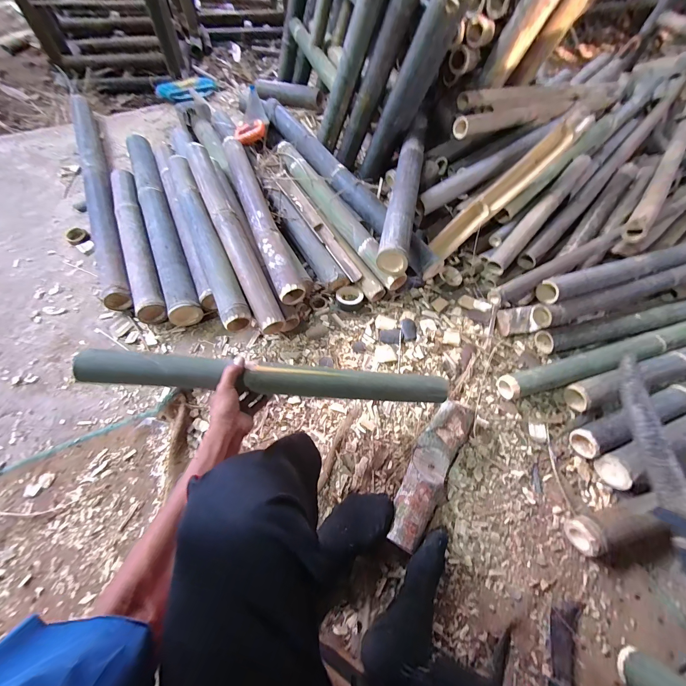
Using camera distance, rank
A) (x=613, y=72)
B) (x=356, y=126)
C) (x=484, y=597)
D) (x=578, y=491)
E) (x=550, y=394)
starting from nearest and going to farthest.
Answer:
(x=484, y=597)
(x=578, y=491)
(x=550, y=394)
(x=356, y=126)
(x=613, y=72)

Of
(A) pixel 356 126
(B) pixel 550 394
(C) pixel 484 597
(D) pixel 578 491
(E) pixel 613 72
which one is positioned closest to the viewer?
(C) pixel 484 597

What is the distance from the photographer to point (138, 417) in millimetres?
694

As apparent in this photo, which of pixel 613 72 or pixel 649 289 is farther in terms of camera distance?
pixel 613 72

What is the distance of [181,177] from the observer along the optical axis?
916 millimetres

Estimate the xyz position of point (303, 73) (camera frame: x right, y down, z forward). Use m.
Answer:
(-0.175, -1.187, 1.343)

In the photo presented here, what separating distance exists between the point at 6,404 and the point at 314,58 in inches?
55.49

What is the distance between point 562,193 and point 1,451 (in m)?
1.555

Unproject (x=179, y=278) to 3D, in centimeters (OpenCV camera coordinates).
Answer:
(-43.3, -17.1, 80.4)

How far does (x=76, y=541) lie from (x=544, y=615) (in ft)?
2.932

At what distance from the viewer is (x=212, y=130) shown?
112.5 centimetres

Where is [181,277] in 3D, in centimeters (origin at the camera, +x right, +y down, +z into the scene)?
(-42.9, -17.4, 80.9)

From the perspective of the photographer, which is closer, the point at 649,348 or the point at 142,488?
the point at 142,488

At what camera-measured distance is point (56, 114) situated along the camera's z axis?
1531mm

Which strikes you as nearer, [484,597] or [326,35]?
[484,597]

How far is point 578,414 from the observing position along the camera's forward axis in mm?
754

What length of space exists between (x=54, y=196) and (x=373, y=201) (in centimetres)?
110.0

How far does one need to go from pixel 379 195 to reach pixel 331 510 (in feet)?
3.245

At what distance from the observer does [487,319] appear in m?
0.859

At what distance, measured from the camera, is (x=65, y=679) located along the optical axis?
0.695 feet

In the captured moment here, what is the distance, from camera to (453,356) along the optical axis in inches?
31.51

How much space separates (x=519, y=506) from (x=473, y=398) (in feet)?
0.802

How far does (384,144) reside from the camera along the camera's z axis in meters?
1.031
